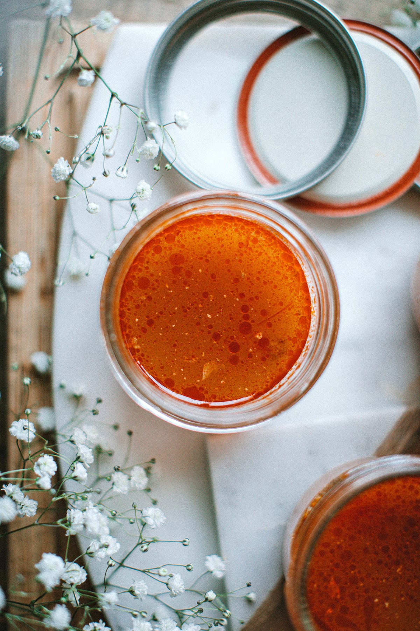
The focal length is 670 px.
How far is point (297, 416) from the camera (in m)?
0.27
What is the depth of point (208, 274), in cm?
25.1
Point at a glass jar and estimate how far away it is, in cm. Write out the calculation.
Location: (300, 368)
Opposite edges: (168, 419), (283, 207)
Apparent size = √((283 - 168)² + (419 - 207)²) = 241 px
Physical size ≈ 8.9 cm
Distance = focal length × physical size / apparent size = 670 × 8.9 / 241 = 24.7 cm
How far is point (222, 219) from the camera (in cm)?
25.6
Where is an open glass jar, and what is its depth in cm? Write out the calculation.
Location: (215, 269)
Opposite edges: (185, 426), (242, 195)
Apparent size = √((242 - 185)² + (426 - 195)²) = 238 px
Physical size ≈ 8.9 cm
Distance = focal length × physical size / apparent size = 670 × 8.9 / 238 = 25.1 cm
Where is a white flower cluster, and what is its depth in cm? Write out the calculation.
Location: (92, 530)
Opposite edges: (75, 508), (111, 555)
Apparent size = √((111 - 75)² + (555 - 508)²) = 59 px
Physical size ≈ 2.0 cm
Distance = focal length × physical size / apparent size = 670 × 2.0 / 59 = 22.7 cm
